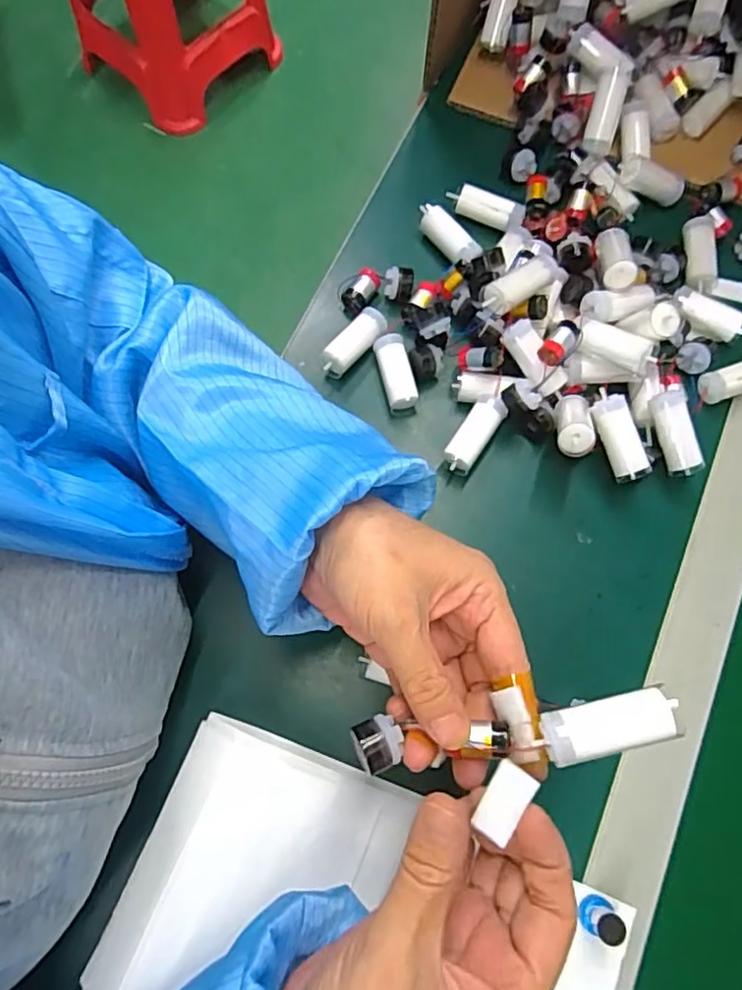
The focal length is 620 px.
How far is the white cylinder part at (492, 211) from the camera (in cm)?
44.8
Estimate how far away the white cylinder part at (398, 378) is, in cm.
41.2
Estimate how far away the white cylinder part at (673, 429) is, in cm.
39.0
